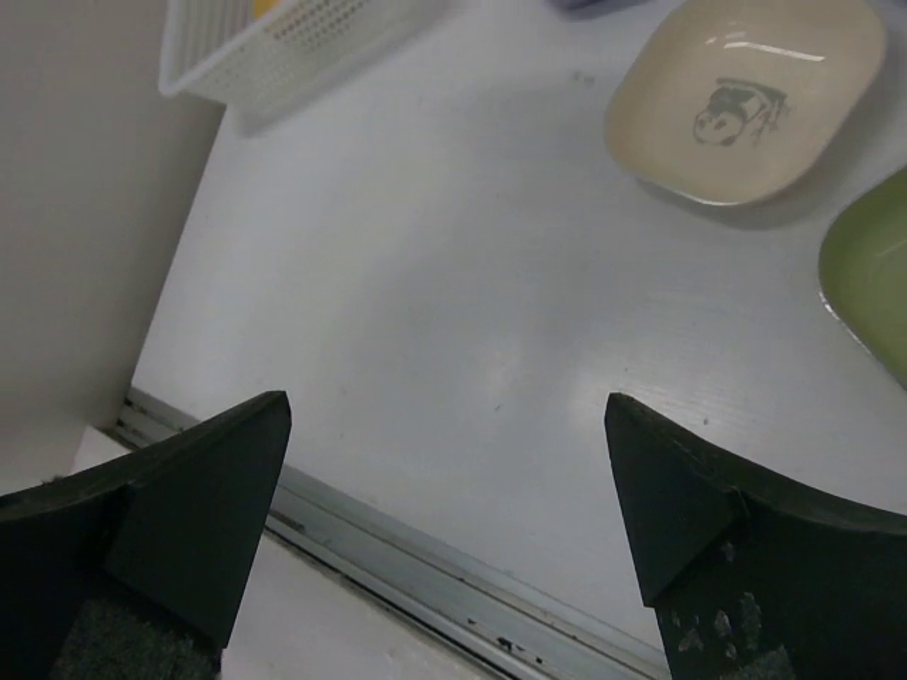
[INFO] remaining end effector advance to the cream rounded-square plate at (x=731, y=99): 0.285 m
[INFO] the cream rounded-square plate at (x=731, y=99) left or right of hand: right
